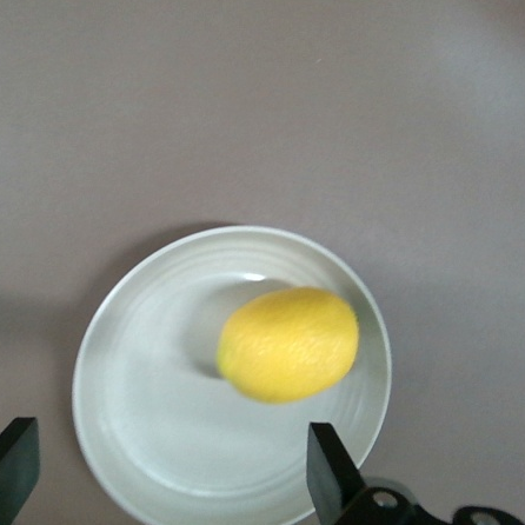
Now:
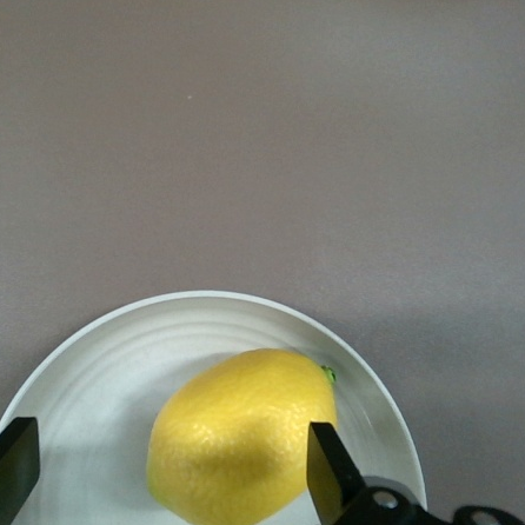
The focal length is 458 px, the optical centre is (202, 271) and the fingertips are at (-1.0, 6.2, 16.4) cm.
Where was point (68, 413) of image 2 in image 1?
[154, 292]
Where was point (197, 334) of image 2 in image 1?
[265, 261]
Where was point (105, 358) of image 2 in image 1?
[192, 259]
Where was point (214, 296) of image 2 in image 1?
[292, 237]
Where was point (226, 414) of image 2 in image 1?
[293, 330]
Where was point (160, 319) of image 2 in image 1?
[242, 242]
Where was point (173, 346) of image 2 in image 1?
[245, 264]
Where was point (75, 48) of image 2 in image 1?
out of view
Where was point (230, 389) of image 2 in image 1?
[299, 314]
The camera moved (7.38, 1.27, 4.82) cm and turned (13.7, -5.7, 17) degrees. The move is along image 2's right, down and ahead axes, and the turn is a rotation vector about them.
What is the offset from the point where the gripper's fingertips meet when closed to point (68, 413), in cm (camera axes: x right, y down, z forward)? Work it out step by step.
Same point in image 1: (154, 292)
Lens distortion: small
Corrected for the turn = (154, 292) rotated by (-13.7, 5.7, -17) degrees = (223, 410)
Shift in x = 223 - 68 = 155 px
Pixels from centre = 223 - 202 = 21 px
Depth = (focal length · move right - pixels from centre · move ahead) / shift = (458 · 7.38 - 21 · 4.82) / 155 = (3380.04 - 101.22) / 155 = 3278.82 / 155 = 21.2 cm
Right of the camera = (x - centre x) · depth / focal length = (68 - 202) · 21.2 / 458 = -6.2 cm
Down from the camera = (y - centre y) · depth / focal length = (413 - 271) · 21.2 / 458 = 6.6 cm
From the fingertips = (right, down, depth) - fingertips = (-6.2, 6.6, 21.2) - (-1.0, 6.2, 16.4) = (-5.2, 0.4, 4.8) cm
Between the fingers? no
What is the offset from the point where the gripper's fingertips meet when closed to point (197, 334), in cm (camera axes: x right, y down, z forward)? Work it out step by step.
Same point in image 1: (265, 261)
Lens distortion: small
Corrected for the turn = (265, 261) rotated by (-13.7, 5.7, -17) degrees = (324, 345)
Shift in x = 324 - 197 = 127 px
Pixels from centre = 324 - 202 = 122 px
Depth = (focal length · move right - pixels from centre · move ahead) / shift = (458 · 7.38 - 122 · 4.82) / 127 = (3380.04 - 588.04) / 127 = 2792 / 127 = 22.0 cm
Right of the camera = (x - centre x) · depth / focal length = (197 - 202) · 22.0 / 458 = -0.2 cm
Down from the camera = (y - centre y) · depth / focal length = (334 - 271) · 22.0 / 458 = 3.0 cm
From the fingertips = (right, down, depth) - fingertips = (-0.2, 3.0, 22.0) - (-1.0, 6.2, 16.4) = (0.8, -3.2, 5.6) cm
Between the fingers? no
